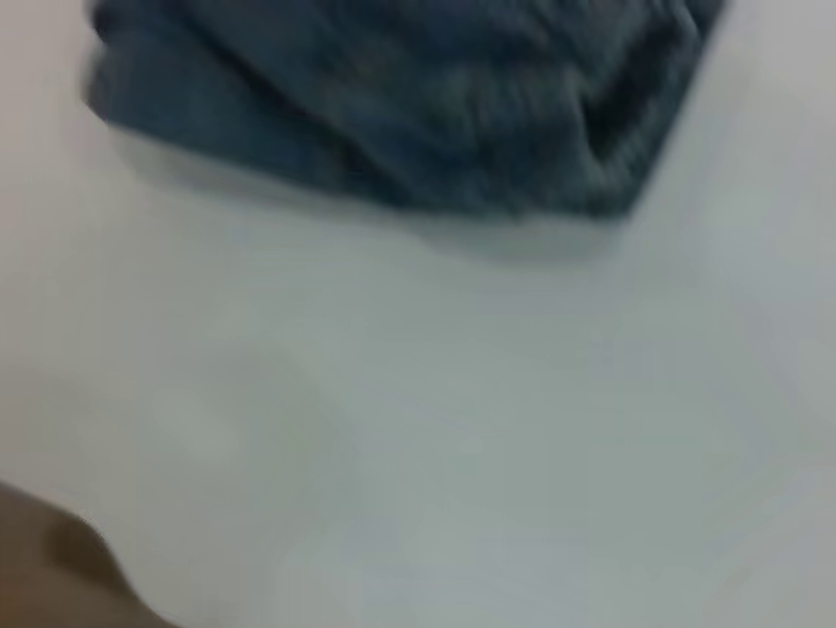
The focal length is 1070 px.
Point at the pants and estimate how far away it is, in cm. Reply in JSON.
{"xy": [407, 91], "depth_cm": 42.3}
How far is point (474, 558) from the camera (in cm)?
43.1
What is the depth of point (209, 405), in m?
0.454
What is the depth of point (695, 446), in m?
0.439
